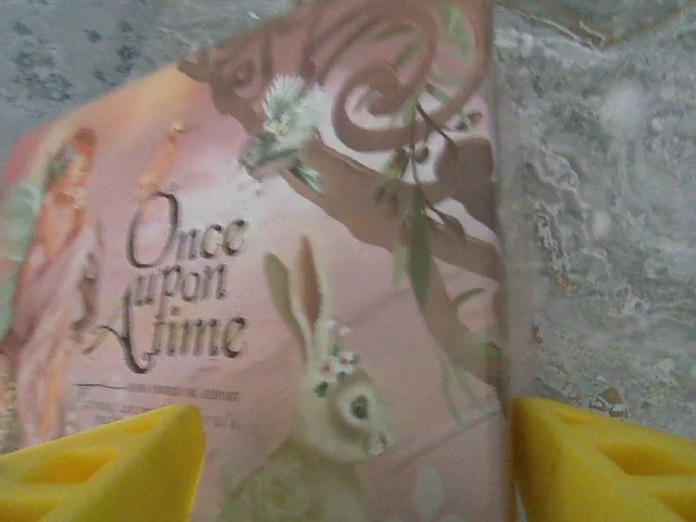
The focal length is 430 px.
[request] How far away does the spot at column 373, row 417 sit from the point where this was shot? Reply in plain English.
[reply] In camera coordinates, the spot at column 373, row 417 has a depth of 8.1cm.
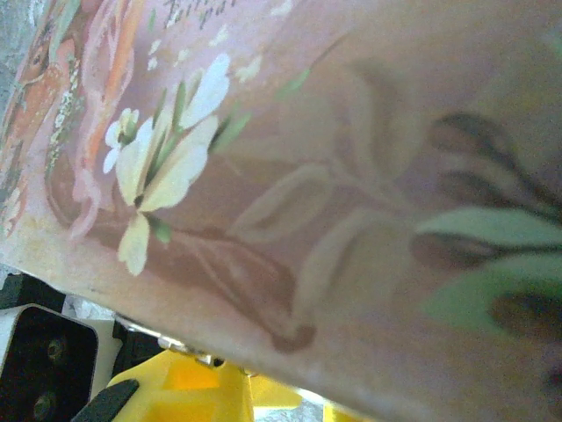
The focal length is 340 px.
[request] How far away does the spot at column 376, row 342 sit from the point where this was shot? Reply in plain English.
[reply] In camera coordinates, the spot at column 376, row 342 has a depth of 5.7cm.
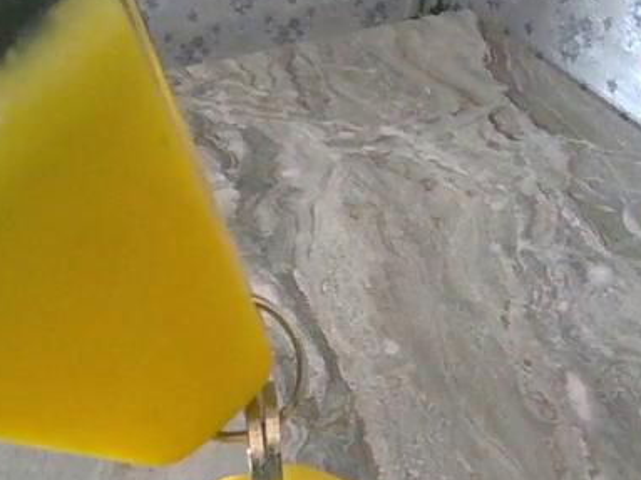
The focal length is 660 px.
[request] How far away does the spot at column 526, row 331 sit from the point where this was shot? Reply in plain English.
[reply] In camera coordinates, the spot at column 526, row 331 has a depth of 43.6cm.
